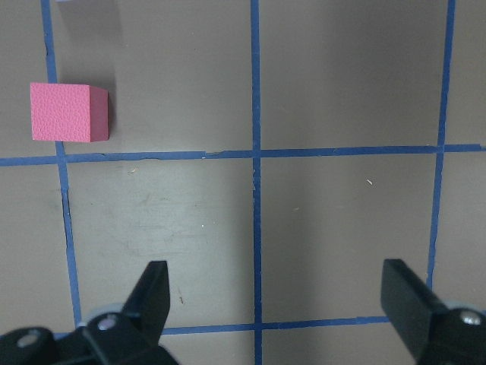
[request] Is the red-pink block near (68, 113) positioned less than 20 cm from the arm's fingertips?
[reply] No
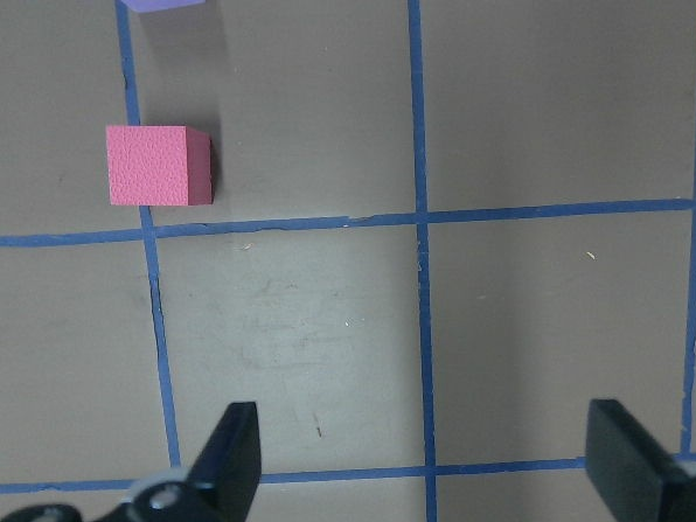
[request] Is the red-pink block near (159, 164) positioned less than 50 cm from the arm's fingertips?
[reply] Yes
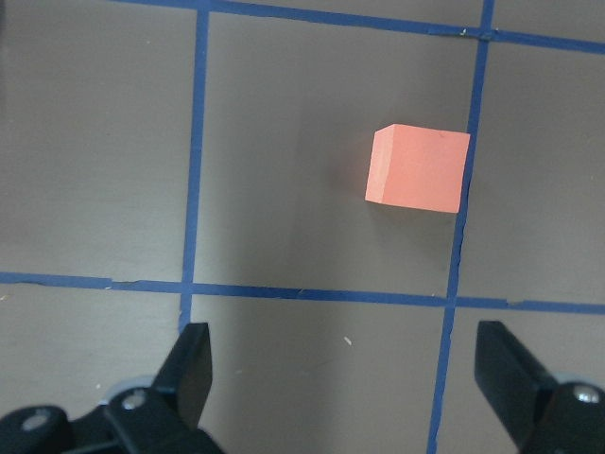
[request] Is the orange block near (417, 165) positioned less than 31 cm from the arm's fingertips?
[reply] Yes
